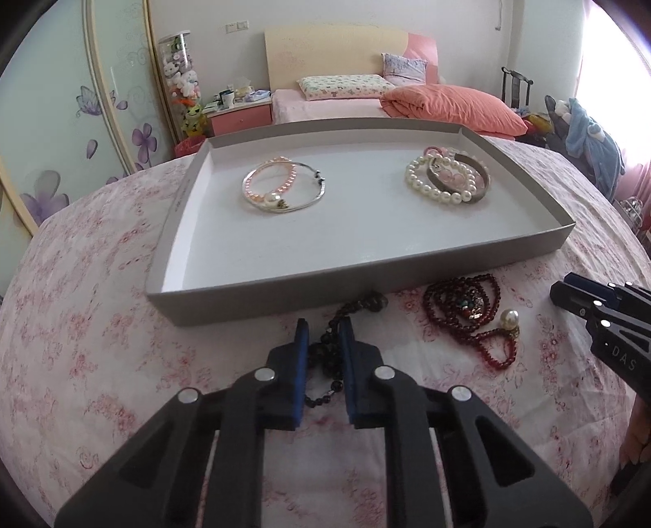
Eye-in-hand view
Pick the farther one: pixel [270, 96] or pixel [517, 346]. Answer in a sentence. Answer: Of pixel [270, 96] and pixel [517, 346], the camera is farther from pixel [270, 96].
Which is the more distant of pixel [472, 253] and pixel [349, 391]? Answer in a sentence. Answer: Between pixel [472, 253] and pixel [349, 391], the one lying at greater depth is pixel [472, 253].
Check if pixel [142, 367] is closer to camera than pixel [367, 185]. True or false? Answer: true
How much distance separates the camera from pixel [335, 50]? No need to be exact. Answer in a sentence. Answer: Along the camera's viewing axis, pixel [335, 50] is 143 cm out.
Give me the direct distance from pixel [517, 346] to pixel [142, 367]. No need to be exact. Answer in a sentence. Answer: Pixel [517, 346] and pixel [142, 367] are 23 cm apart.
